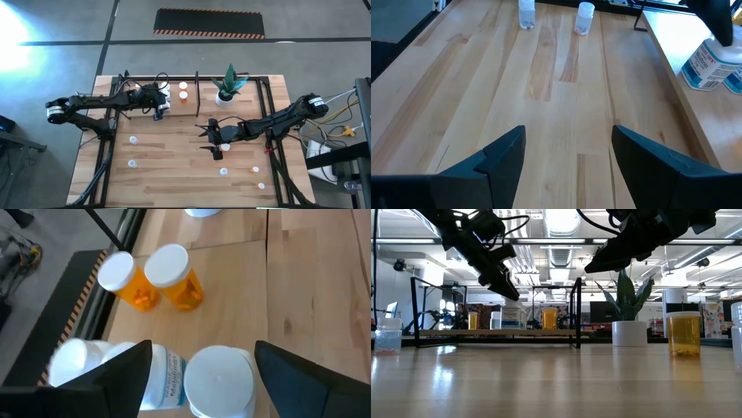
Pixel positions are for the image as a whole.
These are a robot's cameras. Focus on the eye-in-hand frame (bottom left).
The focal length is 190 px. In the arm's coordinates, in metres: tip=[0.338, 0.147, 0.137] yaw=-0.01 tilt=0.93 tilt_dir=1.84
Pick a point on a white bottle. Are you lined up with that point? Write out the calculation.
White bottle: pixel (220, 380)
Where the gripper would land if lowered vertically: (205, 349)
Gap right in the picture ≈ 0.007 m
Gap up in the picture ≈ -0.018 m
Picture right, in the arm's axes = (cos(yaw), sin(yaw)) = (cos(-0.01), sin(-0.01)) = (1.000, -0.010)
Picture up, in the arm's axes = (-sin(yaw), cos(yaw)) = (0.010, 1.000)
Move = gap right * picture right + gap up * picture up = 0.007 * (1.000, -0.010) + (-0.018) * (0.010, 1.000) = (0.007, -0.018) m
Target = tip + move = (0.338, 0.147) + (0.007, -0.018) = (0.345, 0.129) m
Distance to move = sqrt(0.007^2 + (-0.018)^2) = 0.019 m
Lined up (within 0.02 m)? 0.019 < 0.02, so yes
